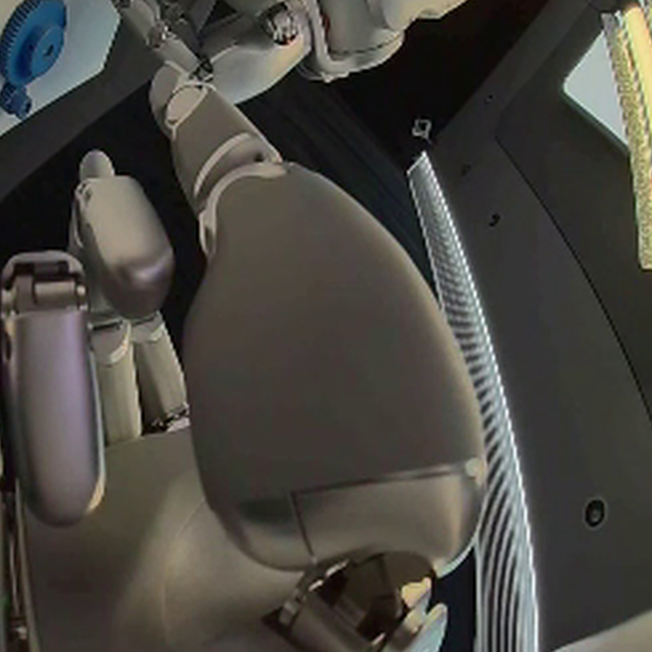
Which of these is closer to the viewer: pixel (411, 126) or pixel (110, 35)?
pixel (110, 35)

How far does the camera sit from pixel (126, 81) in m?
0.41

Estimate depth: pixel (105, 3). Give it in m.
0.22

